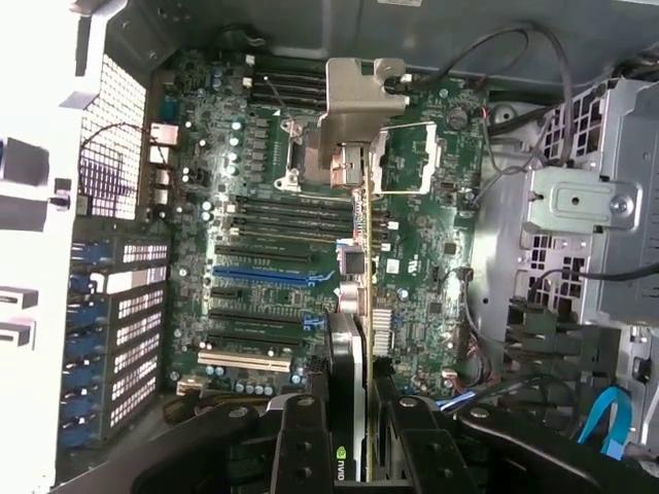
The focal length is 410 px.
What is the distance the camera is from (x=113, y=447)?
0.941 feet

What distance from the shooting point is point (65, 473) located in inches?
9.86

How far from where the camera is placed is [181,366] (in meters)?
0.389

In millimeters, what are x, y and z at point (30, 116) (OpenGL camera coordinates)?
(-298, 136, -401)

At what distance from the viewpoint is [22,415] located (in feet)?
1.325

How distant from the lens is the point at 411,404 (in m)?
0.108

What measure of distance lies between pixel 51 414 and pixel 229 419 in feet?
0.681

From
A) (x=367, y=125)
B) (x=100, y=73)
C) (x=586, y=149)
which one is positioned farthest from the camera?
(x=586, y=149)

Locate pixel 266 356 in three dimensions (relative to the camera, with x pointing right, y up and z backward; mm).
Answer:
(-59, -99, -386)

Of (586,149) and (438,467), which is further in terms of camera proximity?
(586,149)

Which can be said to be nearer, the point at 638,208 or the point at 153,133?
the point at 638,208

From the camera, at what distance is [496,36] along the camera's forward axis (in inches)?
12.14

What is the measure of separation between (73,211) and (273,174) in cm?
18.5

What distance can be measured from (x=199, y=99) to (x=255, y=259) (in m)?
0.162

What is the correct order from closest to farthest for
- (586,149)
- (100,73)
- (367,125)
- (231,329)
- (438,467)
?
(438,467) → (367,125) → (100,73) → (586,149) → (231,329)

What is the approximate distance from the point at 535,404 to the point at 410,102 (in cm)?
28.7

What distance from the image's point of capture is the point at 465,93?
38.8cm

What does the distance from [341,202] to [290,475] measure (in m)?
0.327

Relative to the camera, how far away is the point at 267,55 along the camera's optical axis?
37.8cm

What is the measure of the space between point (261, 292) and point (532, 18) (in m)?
0.309

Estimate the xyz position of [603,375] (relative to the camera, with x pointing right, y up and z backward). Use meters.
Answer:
(0.214, -0.096, -0.311)

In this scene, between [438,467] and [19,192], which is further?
[19,192]

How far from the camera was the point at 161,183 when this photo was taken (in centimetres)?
37.2
